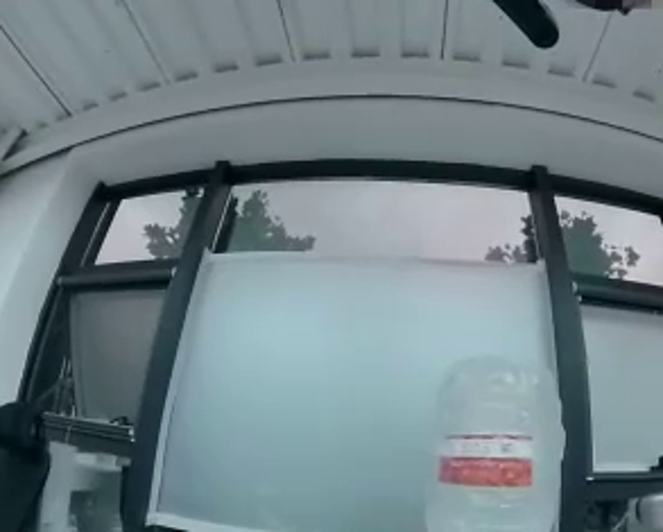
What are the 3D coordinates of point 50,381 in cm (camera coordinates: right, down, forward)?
(-155.6, 51.5, 153.4)

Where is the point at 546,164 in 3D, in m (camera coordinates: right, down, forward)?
(1.073, -0.583, 1.629)

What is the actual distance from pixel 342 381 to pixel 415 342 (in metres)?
0.329

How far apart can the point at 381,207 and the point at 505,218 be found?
0.616m

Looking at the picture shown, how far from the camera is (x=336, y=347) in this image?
53.22 inches

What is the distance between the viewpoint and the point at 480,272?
1.437 meters

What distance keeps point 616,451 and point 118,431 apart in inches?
81.48

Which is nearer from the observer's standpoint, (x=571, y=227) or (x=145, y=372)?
(x=145, y=372)

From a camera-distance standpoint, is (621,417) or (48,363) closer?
(621,417)

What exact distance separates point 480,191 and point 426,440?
128.3 centimetres

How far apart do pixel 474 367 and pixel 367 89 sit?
4.670 feet

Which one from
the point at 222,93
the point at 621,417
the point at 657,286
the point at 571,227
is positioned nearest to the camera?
the point at 621,417

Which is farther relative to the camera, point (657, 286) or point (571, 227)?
point (571, 227)

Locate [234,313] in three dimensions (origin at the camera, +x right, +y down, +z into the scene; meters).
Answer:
(-0.440, 0.201, 1.524)

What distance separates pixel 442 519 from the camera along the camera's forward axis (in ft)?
1.683

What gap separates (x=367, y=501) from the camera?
1004mm

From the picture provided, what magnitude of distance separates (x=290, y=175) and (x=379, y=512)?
1.691 m

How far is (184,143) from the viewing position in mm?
1912

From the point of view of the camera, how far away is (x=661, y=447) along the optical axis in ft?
2.893

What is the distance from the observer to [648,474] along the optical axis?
0.803 m

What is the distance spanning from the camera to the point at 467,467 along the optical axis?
0.530m

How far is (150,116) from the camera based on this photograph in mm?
1843

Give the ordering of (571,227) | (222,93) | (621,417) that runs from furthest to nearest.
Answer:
1. (222,93)
2. (571,227)
3. (621,417)
